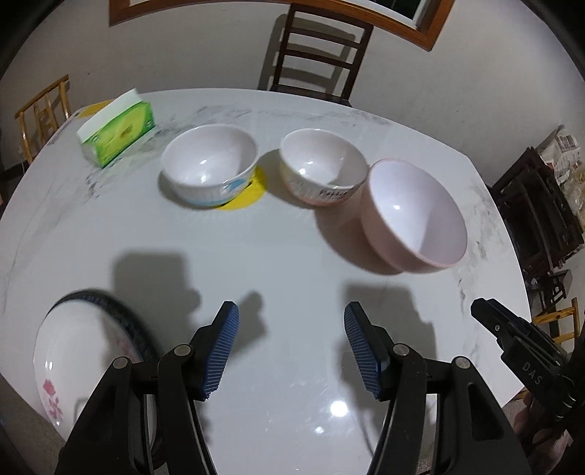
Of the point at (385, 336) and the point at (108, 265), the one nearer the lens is the point at (385, 336).
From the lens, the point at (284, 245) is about 25.6 centimeters away.
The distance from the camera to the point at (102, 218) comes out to 22.4 centimeters.
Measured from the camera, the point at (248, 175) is 22.7 centimeters away.
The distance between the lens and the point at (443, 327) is 24.3 centimeters.
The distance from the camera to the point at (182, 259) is 22.5 centimeters.
